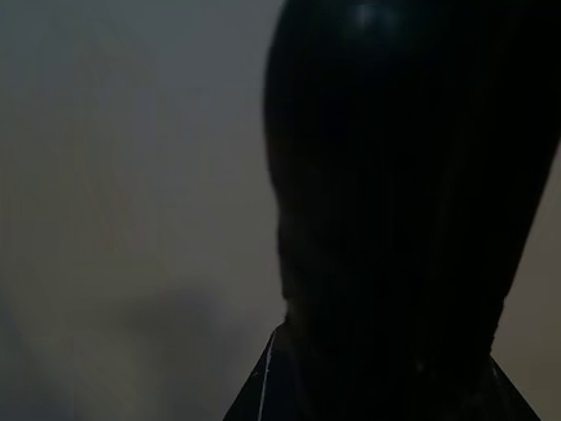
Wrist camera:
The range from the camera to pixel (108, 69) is 28 cm.
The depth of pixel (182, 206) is 33 cm.
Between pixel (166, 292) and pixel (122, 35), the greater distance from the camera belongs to pixel (166, 292).
